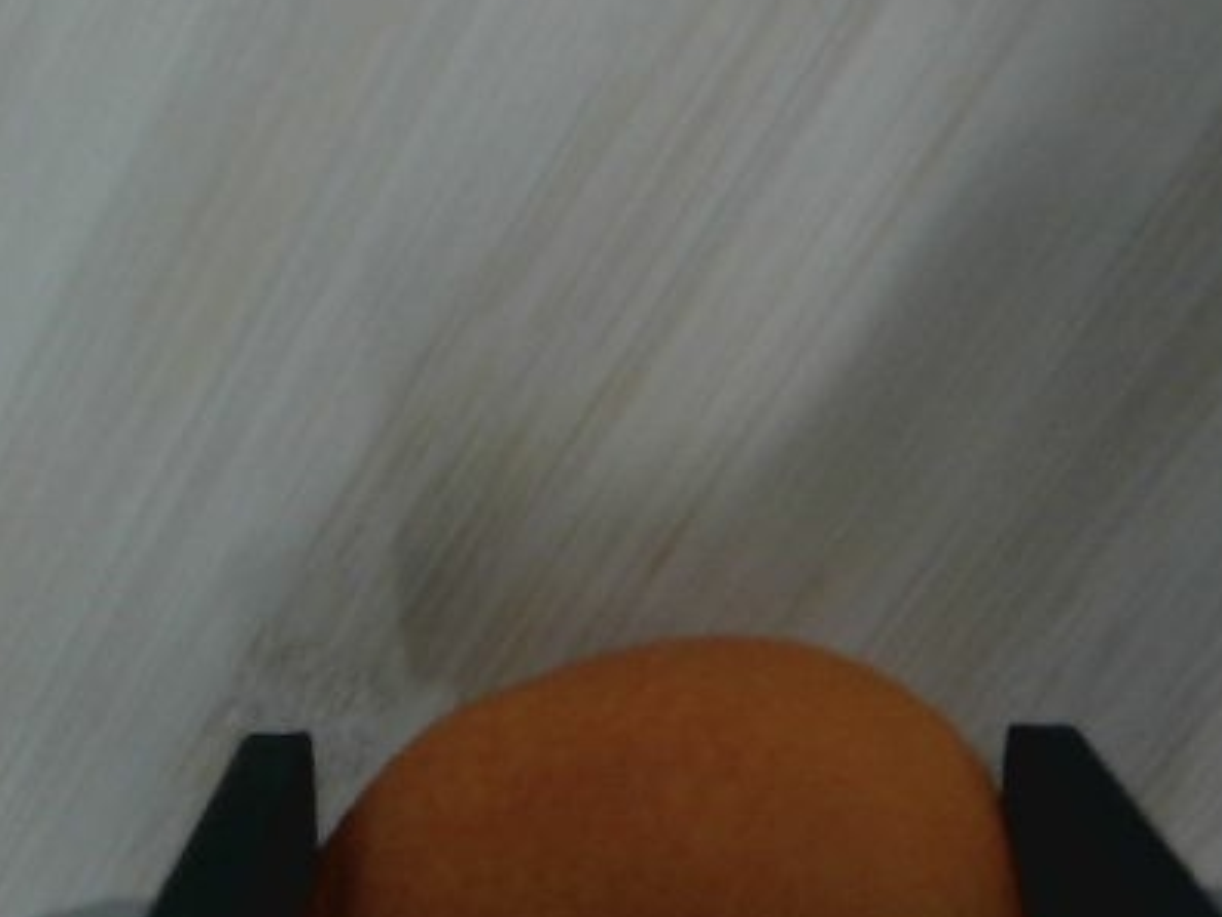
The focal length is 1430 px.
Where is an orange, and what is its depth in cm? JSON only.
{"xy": [708, 825], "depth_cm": 11.8}
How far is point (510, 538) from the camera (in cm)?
15.5
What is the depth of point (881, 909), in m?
0.12
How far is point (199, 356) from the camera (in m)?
0.15
